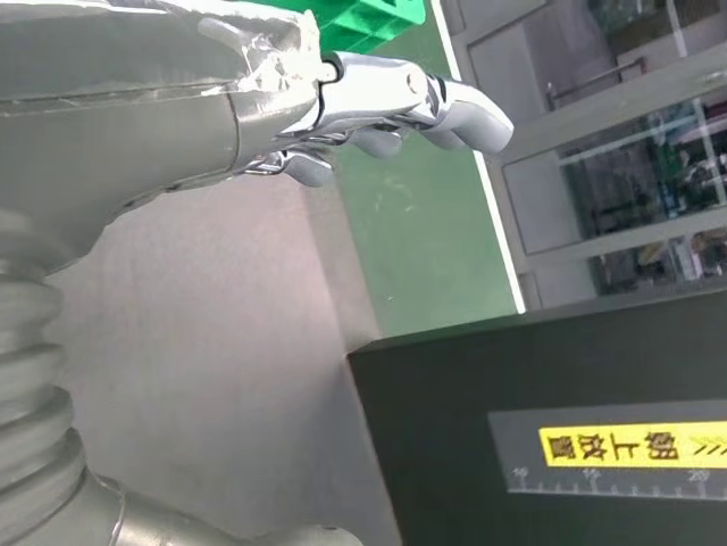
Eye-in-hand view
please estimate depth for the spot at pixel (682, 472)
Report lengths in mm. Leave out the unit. 220
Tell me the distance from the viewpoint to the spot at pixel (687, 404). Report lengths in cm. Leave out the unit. 21.4
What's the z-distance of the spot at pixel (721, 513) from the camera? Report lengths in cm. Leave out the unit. 21.3
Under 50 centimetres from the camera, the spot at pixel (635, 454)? Yes.
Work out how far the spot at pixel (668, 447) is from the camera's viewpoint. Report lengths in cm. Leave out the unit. 22.2
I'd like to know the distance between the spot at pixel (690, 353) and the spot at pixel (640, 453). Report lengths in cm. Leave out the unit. 5.6
